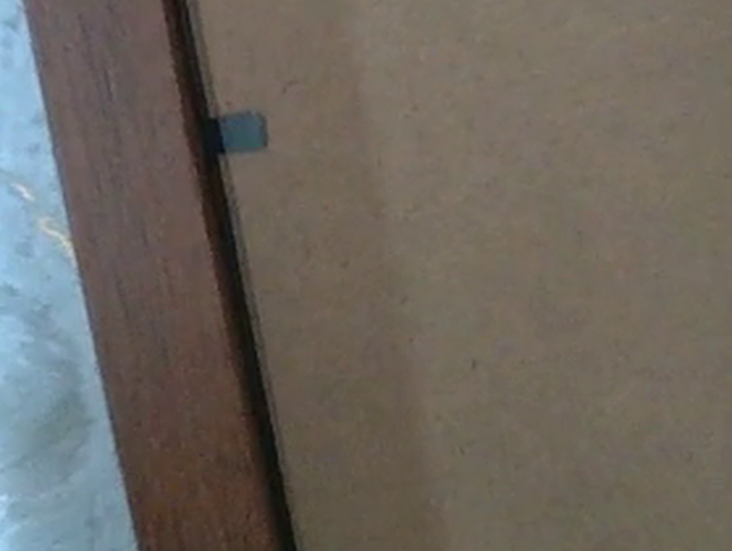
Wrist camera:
How far from the camera would you say point (111, 27) is?
(1) 7.1 centimeters (2) 11.2 centimeters
Answer: 2
In this picture, how far from the camera is point (137, 434)?
(1) 11.6 centimeters (2) 22.2 centimeters (3) 6.1 centimeters (4) 3.2 centimeters
Answer: 1
From this vantage point, how far off is point (468, 240)?
(1) 17.2 centimeters (2) 12.2 centimeters (3) 24.3 centimeters
Answer: 2
